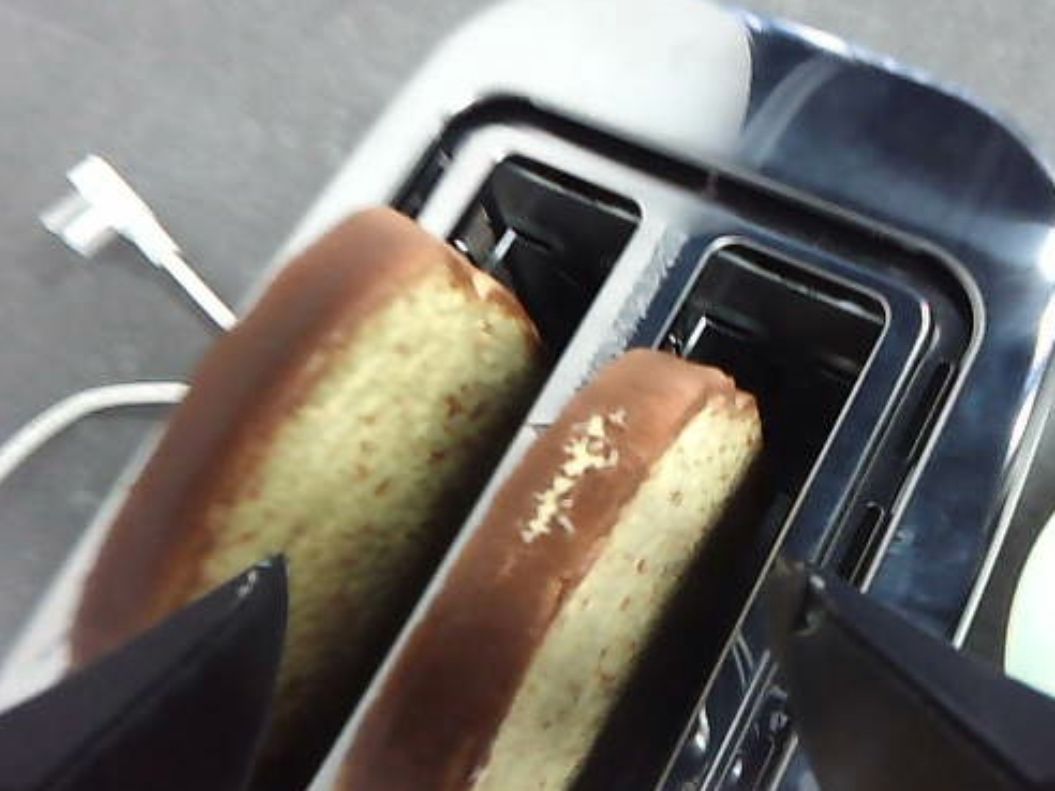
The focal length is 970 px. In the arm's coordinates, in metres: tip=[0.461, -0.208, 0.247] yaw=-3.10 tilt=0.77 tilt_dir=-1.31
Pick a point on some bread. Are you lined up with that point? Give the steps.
Bread: pixel (500, 689)
Where the gripper would land if it went straight down: (531, 588)
Gap right in the picture ≈ -0.005 m
Gap up in the picture ≈ -0.013 m
Picture right, in the arm's axes = (cos(yaw), sin(yaw)) = (cos(-3.10), sin(-3.10)) = (-0.999, -0.042)
Picture up, in the arm's axes = (-sin(yaw), cos(yaw)) = (0.042, -0.999)
Move = gap right · picture right + gap up · picture up = -0.005 · (-0.999, -0.042) + (-0.013) · (0.042, -0.999) = (0.004, 0.013) m
Target = tip + move = (0.461, -0.208) + (0.004, 0.013) = (0.465, -0.195) m
Distance to move = √(0.004² + 0.013²) = 0.014 m
Lined up (within 0.02 m)? 0.014 < 0.02, so yes
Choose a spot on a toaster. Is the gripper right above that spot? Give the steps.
Toaster: pixel (700, 178)
Where the gripper would land if it went straight down: (531, 588)
Gap right in the picture ≈ 0.027 m
Gap up in the picture ≈ 0.095 m
Picture right, in the arm's axes = (cos(yaw), sin(yaw)) = (cos(-3.10), sin(-3.10)) = (-0.999, -0.042)
Picture up, in the arm's axes = (-sin(yaw), cos(yaw)) = (0.042, -0.999)
Move = gap right · picture right + gap up · picture up = 0.027 · (-0.999, -0.042) + 0.095 · (0.042, -0.999) = (-0.023, -0.096) m
Target = tip + move = (0.461, -0.208) + (-0.023, -0.096) = (0.438, -0.304) m
Distance to move = √((-0.023)² + (-0.096)²) = 0.099 m
Lined up (within 0.02 m)? 0.099 ≥ 0.02, so no
